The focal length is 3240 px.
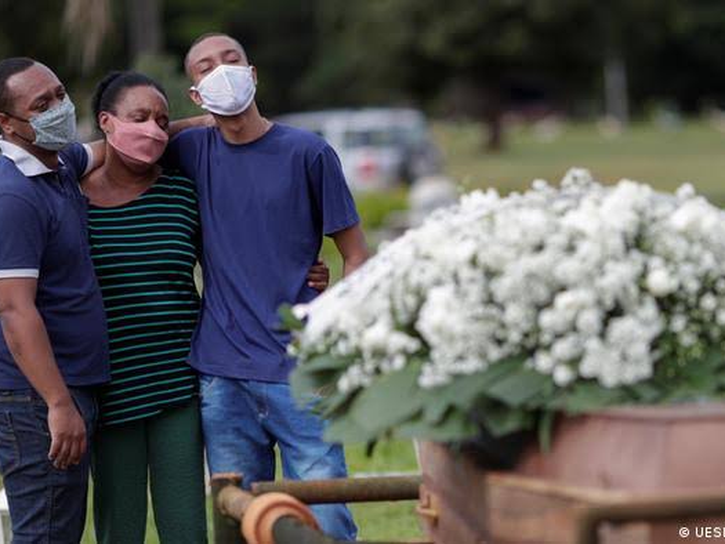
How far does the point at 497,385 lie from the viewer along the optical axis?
6238 millimetres

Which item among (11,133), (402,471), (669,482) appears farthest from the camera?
(402,471)

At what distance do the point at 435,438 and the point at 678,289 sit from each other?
0.56 m

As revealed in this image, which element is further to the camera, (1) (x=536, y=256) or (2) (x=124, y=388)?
(2) (x=124, y=388)

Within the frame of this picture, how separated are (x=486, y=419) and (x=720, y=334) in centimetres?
50

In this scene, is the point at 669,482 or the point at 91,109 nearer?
the point at 669,482

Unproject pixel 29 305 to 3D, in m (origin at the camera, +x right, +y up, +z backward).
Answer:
(-0.89, -0.09, -8.71)

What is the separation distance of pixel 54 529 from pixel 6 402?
40 cm

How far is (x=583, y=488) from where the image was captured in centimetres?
604

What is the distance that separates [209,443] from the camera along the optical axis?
983 cm

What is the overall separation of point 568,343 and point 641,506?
0.71 meters

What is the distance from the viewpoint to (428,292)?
649 cm

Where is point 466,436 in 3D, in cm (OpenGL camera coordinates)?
(20, -32, -634)

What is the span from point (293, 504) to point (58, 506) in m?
1.86

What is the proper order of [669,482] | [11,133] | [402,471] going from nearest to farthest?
[669,482], [11,133], [402,471]

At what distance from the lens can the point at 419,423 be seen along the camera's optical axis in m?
6.36

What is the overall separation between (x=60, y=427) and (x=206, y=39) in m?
1.94

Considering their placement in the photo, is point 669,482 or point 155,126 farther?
point 155,126

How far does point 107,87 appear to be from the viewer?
9.95 metres

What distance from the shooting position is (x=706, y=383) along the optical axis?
6.20 metres

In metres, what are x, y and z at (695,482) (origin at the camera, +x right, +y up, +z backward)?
(0.61, -0.38, -5.89)

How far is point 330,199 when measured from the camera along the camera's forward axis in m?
9.71

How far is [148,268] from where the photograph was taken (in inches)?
379
